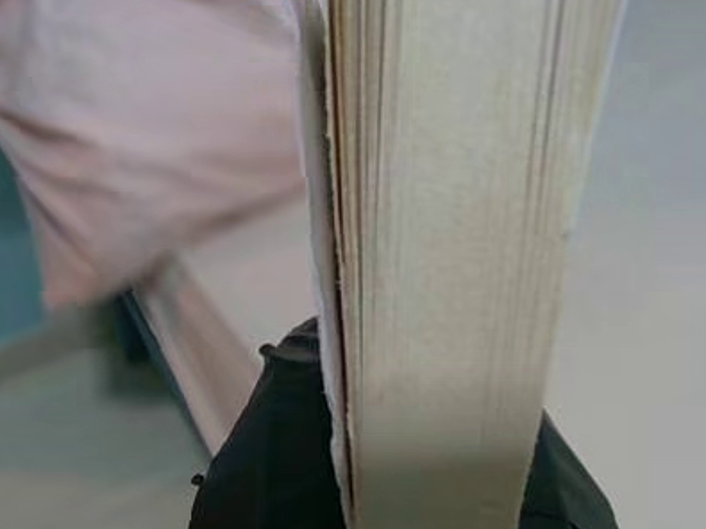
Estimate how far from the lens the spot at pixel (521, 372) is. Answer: The distance from the camera to the spot at pixel (521, 372) is 6.1 cm.
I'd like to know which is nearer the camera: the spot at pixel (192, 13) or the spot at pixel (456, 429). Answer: In this photo, of the spot at pixel (192, 13) and the spot at pixel (456, 429), the one closer to the camera is the spot at pixel (456, 429).
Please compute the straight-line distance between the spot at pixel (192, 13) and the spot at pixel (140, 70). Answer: The actual distance between the spot at pixel (192, 13) and the spot at pixel (140, 70) is close to 6.5 cm.
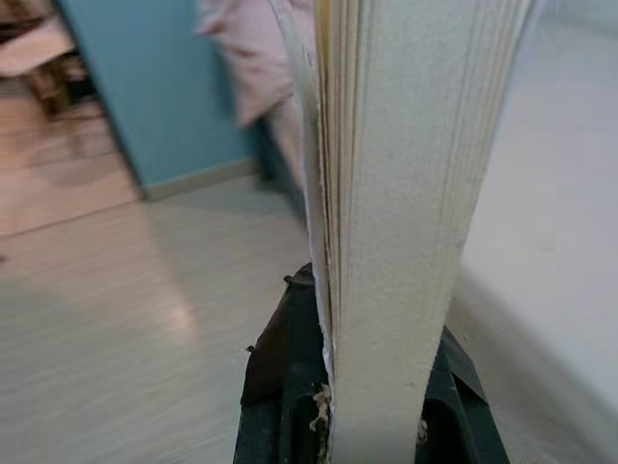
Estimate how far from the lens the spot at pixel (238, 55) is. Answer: The distance from the camera to the spot at pixel (238, 55) is 95.1 cm.
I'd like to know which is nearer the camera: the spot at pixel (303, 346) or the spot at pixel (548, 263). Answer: In this photo, of the spot at pixel (303, 346) and the spot at pixel (548, 263), the one closer to the camera is the spot at pixel (303, 346).
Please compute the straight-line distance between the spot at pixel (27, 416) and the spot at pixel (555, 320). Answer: The actual distance between the spot at pixel (27, 416) and the spot at pixel (555, 320) is close to 103.3 cm.
